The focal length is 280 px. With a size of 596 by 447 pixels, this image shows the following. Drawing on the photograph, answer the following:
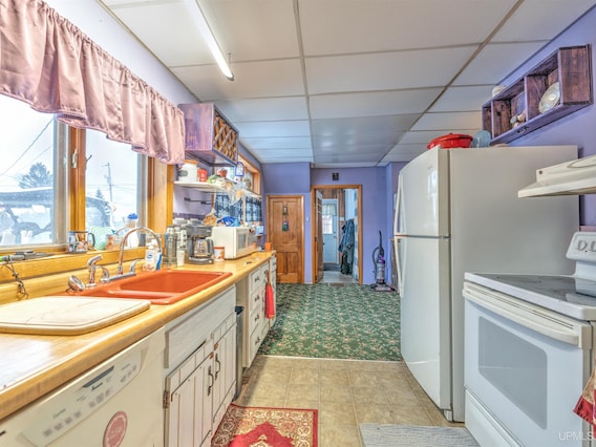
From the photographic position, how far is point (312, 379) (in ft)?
7.35

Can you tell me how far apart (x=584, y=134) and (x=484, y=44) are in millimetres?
903

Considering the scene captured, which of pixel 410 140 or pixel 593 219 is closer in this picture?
pixel 593 219

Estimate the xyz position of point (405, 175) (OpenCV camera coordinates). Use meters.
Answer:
(0.87, -0.39, 2.34)

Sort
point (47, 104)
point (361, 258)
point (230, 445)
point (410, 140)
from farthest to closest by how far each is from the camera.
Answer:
point (361, 258) > point (410, 140) > point (230, 445) > point (47, 104)

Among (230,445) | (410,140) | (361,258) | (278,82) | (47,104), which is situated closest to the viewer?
(47,104)

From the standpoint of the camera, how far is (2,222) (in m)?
1.21

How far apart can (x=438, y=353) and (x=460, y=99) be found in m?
2.50

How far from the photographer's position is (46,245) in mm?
1378

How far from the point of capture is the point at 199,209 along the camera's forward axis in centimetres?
295

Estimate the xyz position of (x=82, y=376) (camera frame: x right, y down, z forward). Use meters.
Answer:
(-0.51, 0.36, 0.64)

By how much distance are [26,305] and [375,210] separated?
5.66 meters

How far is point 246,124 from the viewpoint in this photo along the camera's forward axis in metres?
3.52

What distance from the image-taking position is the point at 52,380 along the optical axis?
1.84ft

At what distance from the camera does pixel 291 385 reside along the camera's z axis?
214 cm

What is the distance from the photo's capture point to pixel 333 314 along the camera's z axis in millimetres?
3856

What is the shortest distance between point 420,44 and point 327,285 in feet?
14.3

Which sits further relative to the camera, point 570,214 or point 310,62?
point 310,62

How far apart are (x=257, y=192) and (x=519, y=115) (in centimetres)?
408

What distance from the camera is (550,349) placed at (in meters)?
1.13

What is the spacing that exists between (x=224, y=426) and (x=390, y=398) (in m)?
1.16

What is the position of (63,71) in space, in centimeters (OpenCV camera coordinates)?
(-105, -68, 120)

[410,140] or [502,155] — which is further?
[410,140]
